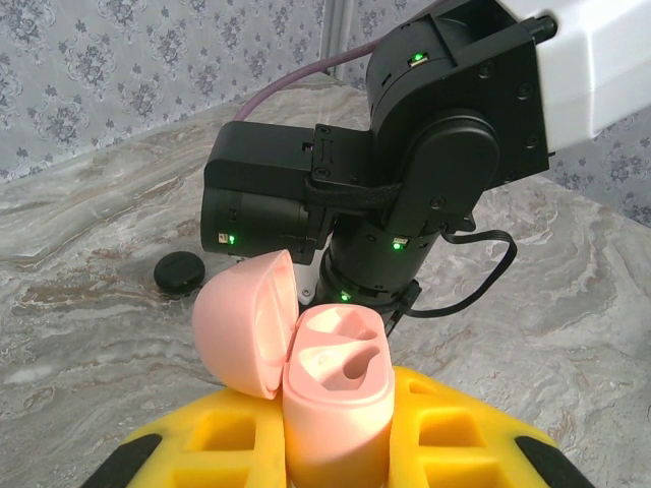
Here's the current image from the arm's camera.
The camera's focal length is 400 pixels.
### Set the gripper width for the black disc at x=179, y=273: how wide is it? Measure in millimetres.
49

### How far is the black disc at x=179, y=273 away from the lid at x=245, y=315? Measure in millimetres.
359

